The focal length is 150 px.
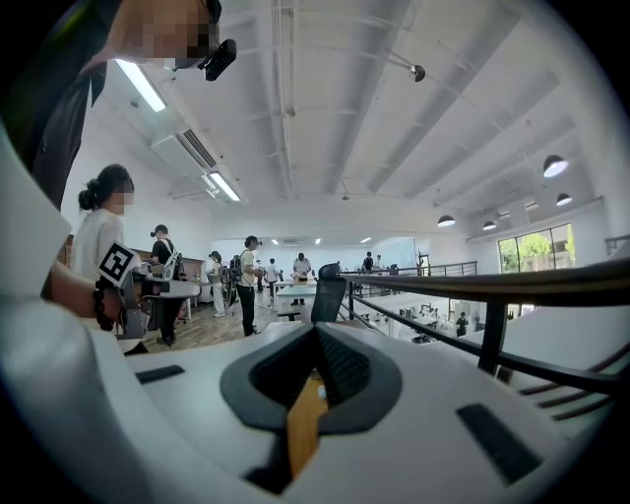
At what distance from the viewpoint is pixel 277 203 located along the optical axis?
4.514m

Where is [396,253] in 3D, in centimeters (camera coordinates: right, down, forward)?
(297.6, 18.6, 501.2)

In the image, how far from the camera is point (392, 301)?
14.136 feet

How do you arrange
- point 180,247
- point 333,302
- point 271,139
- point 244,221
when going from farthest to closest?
point 244,221 → point 180,247 → point 271,139 → point 333,302

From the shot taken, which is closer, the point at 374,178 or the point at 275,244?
the point at 374,178

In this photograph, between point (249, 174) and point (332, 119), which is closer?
point (332, 119)

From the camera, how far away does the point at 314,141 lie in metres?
2.609

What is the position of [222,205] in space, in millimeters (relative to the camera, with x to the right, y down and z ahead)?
(-3088, -1452, 4395)

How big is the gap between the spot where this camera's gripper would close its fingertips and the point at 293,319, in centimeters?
158.6

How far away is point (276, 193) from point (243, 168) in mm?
1360

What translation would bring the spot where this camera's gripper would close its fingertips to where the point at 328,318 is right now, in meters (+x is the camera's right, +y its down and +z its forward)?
(0.131, 0.597, 1.184)

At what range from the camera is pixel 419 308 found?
465.2 centimetres

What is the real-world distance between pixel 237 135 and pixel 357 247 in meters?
4.616

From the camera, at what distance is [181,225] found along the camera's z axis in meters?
3.019

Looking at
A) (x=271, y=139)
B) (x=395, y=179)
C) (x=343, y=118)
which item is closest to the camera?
(x=343, y=118)

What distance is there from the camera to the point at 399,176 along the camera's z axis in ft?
12.094

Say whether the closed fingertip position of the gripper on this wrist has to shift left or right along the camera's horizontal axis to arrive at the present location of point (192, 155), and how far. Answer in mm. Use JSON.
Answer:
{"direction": "left", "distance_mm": 1877}

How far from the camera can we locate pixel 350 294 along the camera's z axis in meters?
1.525

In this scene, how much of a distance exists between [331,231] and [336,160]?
203.7 cm

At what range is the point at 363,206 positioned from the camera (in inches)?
182.28

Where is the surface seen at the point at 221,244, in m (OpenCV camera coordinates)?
(-3.166, -0.129, 4.551)

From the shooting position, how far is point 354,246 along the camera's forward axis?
5055 millimetres

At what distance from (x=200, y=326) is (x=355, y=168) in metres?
5.120

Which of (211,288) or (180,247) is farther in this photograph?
(211,288)

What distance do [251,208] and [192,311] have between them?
349.6 centimetres

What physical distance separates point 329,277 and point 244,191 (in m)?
3.883

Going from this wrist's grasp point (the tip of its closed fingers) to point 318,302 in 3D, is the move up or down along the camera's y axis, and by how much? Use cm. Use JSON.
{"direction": "down", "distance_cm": 51.8}
